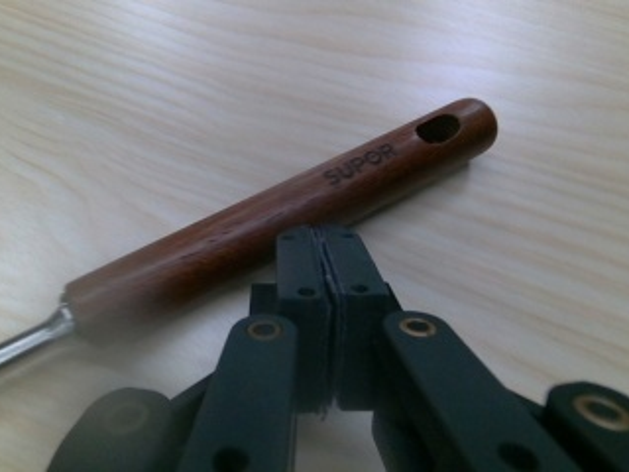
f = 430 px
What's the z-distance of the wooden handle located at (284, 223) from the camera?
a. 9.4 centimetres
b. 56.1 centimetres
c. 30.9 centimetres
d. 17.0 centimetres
a.
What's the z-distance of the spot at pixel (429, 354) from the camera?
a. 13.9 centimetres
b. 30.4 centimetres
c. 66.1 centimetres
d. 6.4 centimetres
d.
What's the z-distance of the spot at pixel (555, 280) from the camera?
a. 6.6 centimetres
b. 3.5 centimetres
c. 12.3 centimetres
c.
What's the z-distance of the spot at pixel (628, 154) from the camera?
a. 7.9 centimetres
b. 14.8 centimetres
b.
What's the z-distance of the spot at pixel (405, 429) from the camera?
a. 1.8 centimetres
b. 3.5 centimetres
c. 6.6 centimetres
c.
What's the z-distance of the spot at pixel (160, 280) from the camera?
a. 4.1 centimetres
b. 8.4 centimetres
b.
